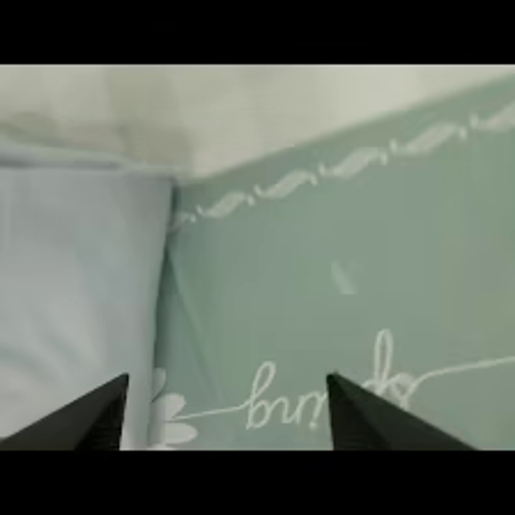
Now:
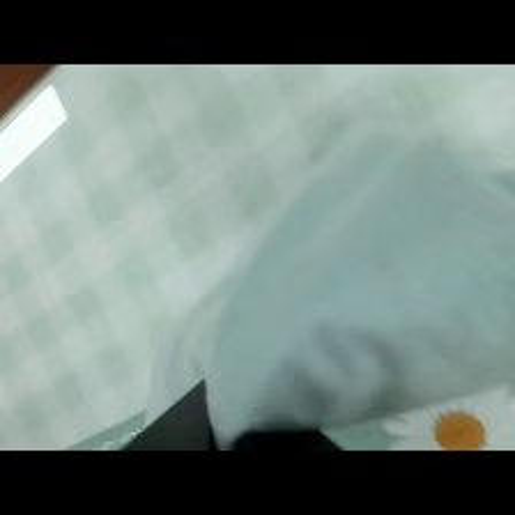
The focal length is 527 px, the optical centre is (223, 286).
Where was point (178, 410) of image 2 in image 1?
on the gripper
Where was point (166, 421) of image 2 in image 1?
on the gripper
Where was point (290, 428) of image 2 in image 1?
on the gripper
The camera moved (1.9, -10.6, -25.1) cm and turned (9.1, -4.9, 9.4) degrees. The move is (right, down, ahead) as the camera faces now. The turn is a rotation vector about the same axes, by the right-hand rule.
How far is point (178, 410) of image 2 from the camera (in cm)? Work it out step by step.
Same point in image 1: it moves with the camera, so can't triangulate
Depth ≈ 15.7 cm
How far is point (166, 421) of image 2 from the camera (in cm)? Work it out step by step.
Same point in image 1: it moves with the camera, so can't triangulate
Depth ≈ 15.0 cm
